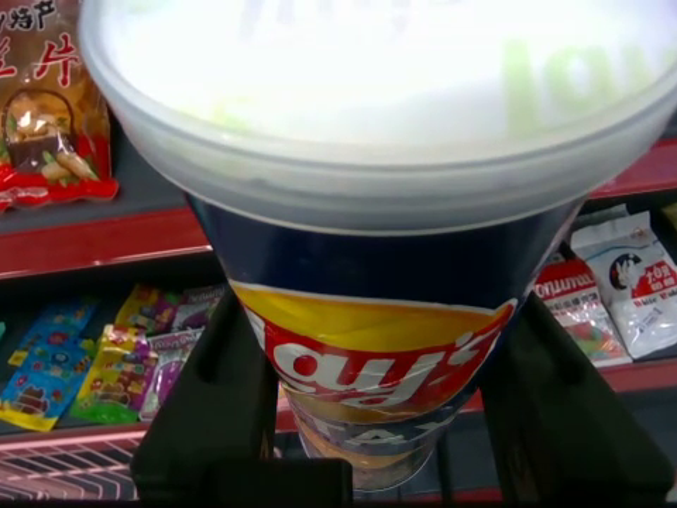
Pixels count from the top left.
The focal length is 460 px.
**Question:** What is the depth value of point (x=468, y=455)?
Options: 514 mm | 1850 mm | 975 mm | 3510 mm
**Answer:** 975 mm

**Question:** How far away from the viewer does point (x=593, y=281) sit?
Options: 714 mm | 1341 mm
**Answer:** 714 mm

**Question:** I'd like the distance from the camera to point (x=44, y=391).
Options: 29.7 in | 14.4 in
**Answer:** 29.7 in

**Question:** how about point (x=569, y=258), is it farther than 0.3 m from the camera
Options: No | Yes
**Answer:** Yes

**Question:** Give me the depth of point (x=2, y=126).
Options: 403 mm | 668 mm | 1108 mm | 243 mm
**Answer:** 403 mm

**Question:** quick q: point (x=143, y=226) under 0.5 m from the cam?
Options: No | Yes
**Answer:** Yes

